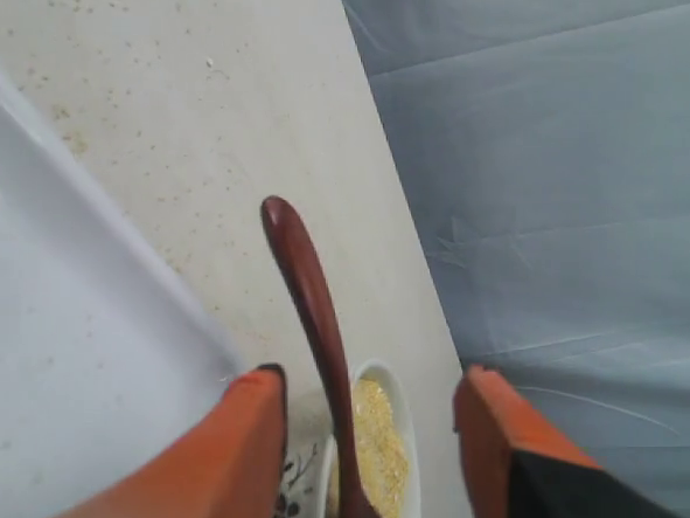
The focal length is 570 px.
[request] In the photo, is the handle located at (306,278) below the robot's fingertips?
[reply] No.
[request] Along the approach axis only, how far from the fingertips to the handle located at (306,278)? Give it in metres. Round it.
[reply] 0.05 metres ahead.
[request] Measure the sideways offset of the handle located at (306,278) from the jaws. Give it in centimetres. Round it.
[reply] Around 2 centimetres left.
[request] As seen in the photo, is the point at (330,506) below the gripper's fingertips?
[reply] Yes.
